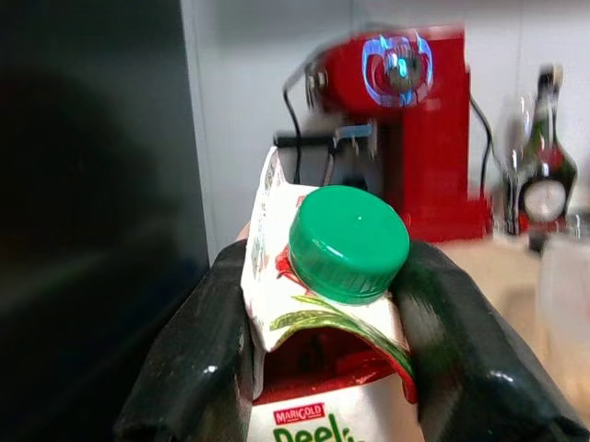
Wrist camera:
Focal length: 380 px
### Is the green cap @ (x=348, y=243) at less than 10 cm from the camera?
yes

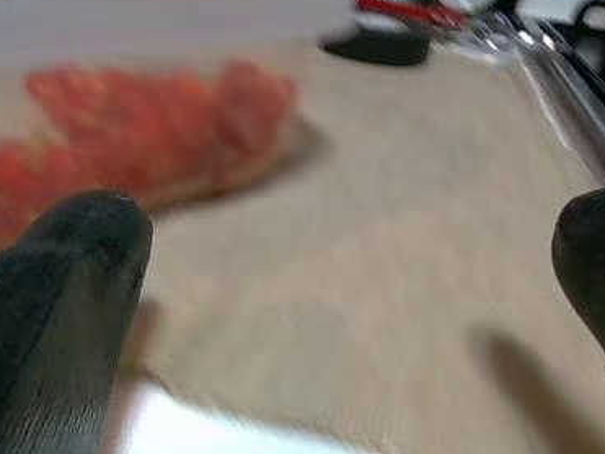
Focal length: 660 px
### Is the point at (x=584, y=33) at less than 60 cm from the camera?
yes

